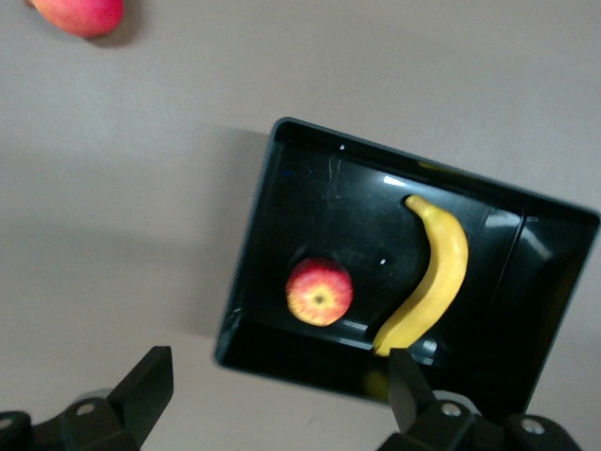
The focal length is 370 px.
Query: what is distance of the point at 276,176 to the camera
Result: 419 millimetres
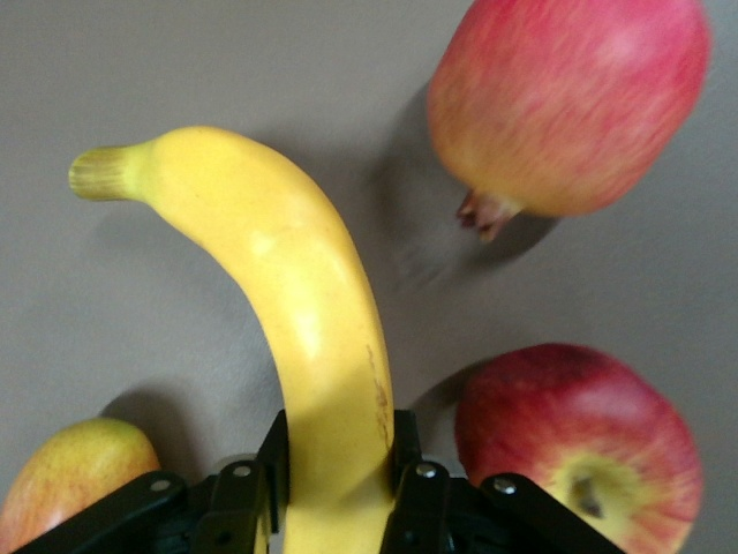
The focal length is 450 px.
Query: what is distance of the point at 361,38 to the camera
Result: 179 millimetres
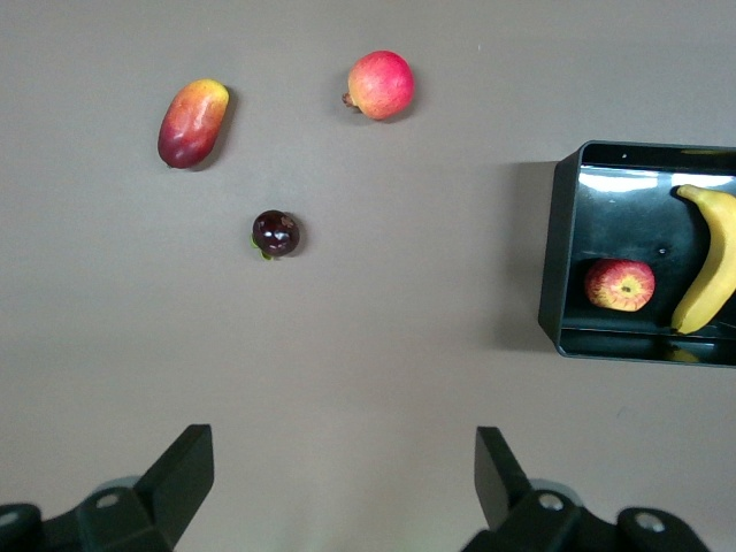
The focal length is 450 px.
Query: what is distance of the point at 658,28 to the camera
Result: 545 millimetres
